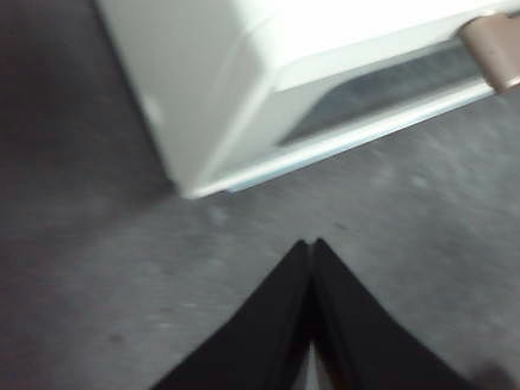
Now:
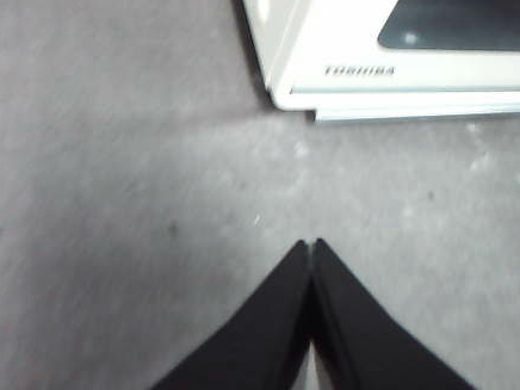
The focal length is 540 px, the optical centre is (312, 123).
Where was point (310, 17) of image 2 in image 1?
[207, 156]
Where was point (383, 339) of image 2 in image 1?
on the gripper
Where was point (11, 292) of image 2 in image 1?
out of view
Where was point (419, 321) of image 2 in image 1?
hidden
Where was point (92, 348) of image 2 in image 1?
out of view
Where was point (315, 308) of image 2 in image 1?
on the gripper
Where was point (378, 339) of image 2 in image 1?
on the gripper
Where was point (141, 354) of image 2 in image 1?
out of view
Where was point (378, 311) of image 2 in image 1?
on the gripper
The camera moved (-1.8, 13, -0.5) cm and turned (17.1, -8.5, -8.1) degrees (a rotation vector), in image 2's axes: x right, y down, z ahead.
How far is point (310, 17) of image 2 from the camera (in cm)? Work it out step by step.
Same point in image 1: (207, 156)
Lens distortion: small
Without the rotation = (207, 156) rotated by (-17.1, 8.5, 8.1) degrees = (269, 313)
Shift in y = 313 - 17 = 296 px
Pixels from centre = 313 - 123 = 190 px
Depth = (focal length * move down - pixels from centre * move ahead) / shift = (540 * 13 - 190 * (-0.5)) / 296 = (7020 - (-95)) / 296 = 7115 / 296 = 24.0 cm
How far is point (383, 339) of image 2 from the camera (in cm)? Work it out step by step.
Same point in image 1: it moves with the camera, so can't triangulate
Estimated depth: about 7.8 cm
